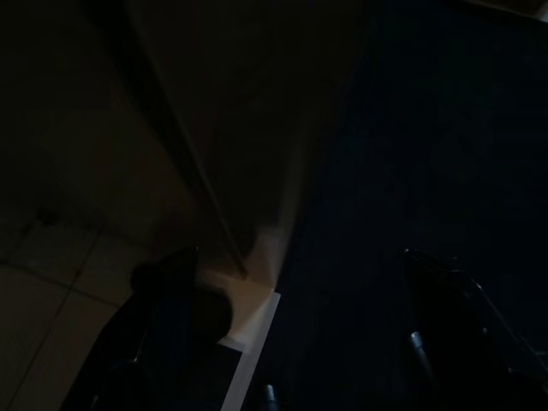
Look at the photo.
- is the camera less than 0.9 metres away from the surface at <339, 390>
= Yes
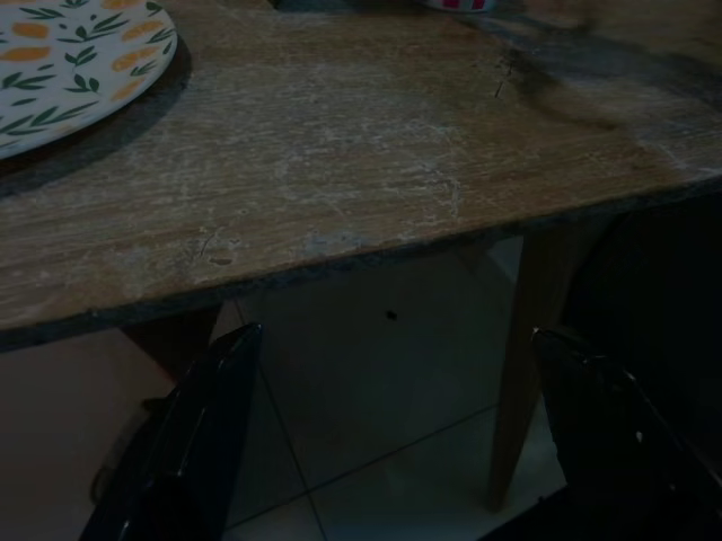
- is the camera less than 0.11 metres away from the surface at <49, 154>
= No
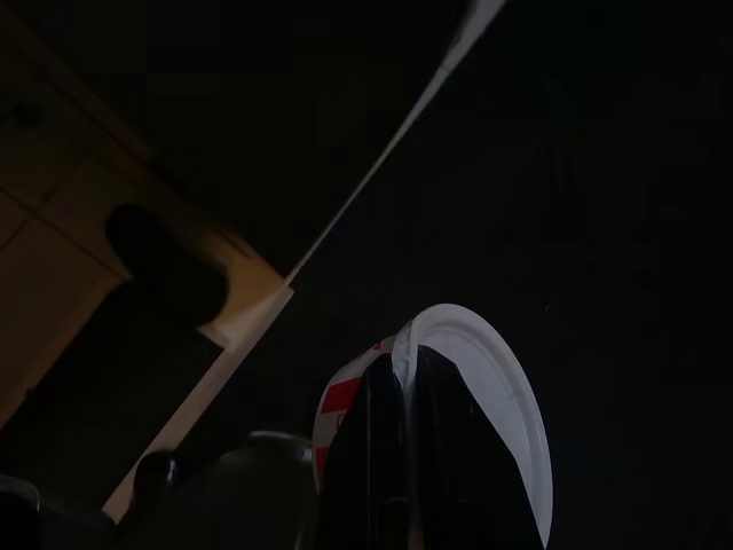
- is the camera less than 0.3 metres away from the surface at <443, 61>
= No
